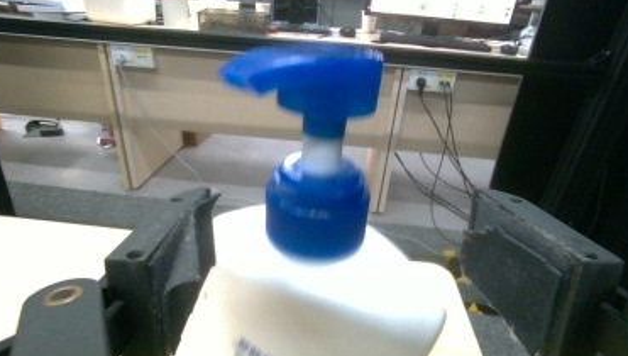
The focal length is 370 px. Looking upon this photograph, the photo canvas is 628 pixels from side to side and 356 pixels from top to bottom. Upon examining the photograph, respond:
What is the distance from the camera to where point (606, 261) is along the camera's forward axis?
0.215ft

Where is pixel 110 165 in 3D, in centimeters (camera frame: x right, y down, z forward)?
(-108.9, -6.8, 194.2)

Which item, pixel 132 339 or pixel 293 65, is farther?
pixel 293 65

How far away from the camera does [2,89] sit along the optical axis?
156.1 centimetres

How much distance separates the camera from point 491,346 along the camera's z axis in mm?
1119

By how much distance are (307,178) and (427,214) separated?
1740mm

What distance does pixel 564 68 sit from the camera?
0.930 metres

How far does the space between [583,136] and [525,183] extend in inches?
8.64

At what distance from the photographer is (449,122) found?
1465 millimetres

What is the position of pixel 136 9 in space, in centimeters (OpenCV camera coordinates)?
(-69.7, -66.0, 142.9)

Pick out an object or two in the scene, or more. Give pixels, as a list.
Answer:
- bottle (320, 319)

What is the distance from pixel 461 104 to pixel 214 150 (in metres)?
1.401

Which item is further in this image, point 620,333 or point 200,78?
point 200,78

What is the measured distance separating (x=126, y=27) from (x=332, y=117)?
3.405 ft

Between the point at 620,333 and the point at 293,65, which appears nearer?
the point at 620,333

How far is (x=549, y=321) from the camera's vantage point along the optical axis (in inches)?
2.82

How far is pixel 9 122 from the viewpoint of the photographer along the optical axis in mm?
2322

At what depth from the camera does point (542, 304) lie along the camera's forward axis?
7.3 cm
